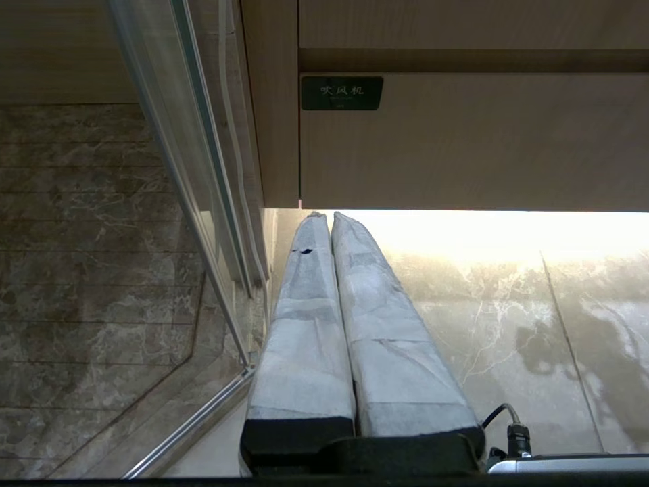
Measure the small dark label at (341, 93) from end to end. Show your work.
Actual span: about 9.3 cm
Edges: (301, 93), (380, 93)
Apparent span = 380 - 301 = 79 px
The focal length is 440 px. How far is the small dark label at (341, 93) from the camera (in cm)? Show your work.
Depth = focal length * actual span / apparent span = 440 * 9.3 / 79 = 51.8 cm
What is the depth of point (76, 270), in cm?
83.4
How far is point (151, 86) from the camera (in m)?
0.256
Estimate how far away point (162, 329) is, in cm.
77.2
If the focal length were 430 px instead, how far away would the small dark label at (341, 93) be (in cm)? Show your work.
Depth = focal length * actual span / apparent span = 430 * 9.3 / 79 = 50.6 cm
